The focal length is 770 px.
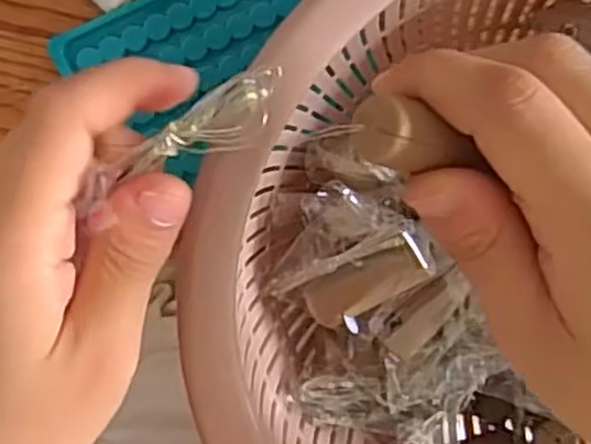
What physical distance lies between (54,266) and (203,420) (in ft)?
0.37

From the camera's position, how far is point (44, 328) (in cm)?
17.3

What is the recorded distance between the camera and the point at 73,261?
0.598 feet

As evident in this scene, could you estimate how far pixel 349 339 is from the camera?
336 millimetres

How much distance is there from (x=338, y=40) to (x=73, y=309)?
0.388 ft

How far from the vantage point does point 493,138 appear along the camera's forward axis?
173mm

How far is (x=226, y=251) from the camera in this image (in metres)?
0.25

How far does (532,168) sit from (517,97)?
15 millimetres

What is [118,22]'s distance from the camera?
0.34m

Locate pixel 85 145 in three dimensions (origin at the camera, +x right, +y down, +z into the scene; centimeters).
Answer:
(-4.9, -1.7, 17.1)

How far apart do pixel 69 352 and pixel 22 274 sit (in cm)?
2.3

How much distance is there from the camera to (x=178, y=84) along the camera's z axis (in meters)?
0.18

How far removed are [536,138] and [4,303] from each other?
0.12 m

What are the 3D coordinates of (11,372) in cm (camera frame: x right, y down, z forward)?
(-6.5, 3.5, 17.2)

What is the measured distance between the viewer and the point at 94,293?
18.1 centimetres

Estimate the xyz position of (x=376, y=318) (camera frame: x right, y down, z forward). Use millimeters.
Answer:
(31, 38, 319)

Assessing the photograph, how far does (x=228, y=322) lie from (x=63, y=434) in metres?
0.09

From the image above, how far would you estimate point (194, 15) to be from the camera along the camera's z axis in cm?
34.4
